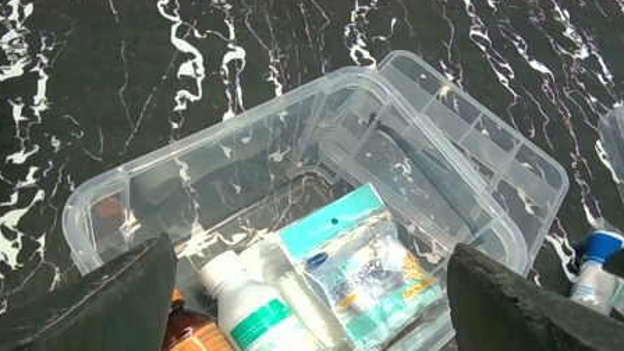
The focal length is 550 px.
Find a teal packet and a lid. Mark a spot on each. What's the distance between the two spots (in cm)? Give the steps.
Teal packet: at (347, 252), depth ≈ 37.0 cm
Lid: at (227, 268), depth ≈ 34.7 cm
Difference in the image plane ≈ 7.8 cm
Depth difference = 37.0 − 34.7 = 2.3 cm
Total distance = √(difference in the image plane² + depth difference²) = √(7.8² + 2.3²) = 8.1 cm
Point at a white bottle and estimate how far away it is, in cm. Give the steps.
Pixel: (258, 322)
Opposite edges: (231, 343), (287, 307)
Span in the image = √((287 − 231)² + (343 − 307)²) = 67 px
Actual span ≈ 4.0 cm
Depth = focal length × actual span / span in the image = 550 × 4.0 / 67 = 32.8 cm
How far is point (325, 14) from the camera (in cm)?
55.0
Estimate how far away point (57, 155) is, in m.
0.392
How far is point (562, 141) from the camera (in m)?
0.557
